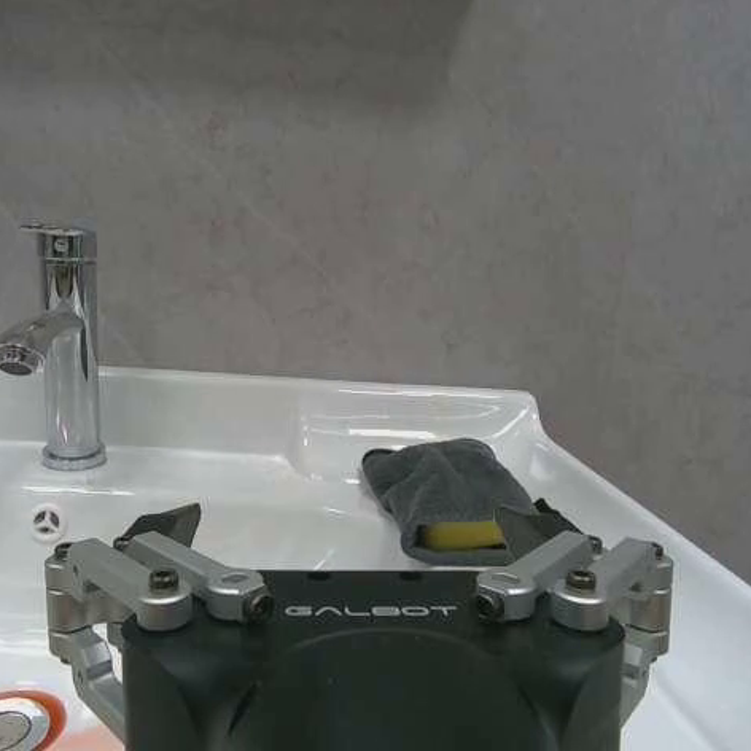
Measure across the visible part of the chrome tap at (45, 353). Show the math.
True span ≈ 19.5 cm
Edges: (40, 223), (51, 468)
Span in the image = √((51 - 40)² + (468 - 223)²) = 245 px
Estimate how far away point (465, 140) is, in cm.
55.2
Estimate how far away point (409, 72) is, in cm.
53.7
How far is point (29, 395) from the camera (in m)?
0.548
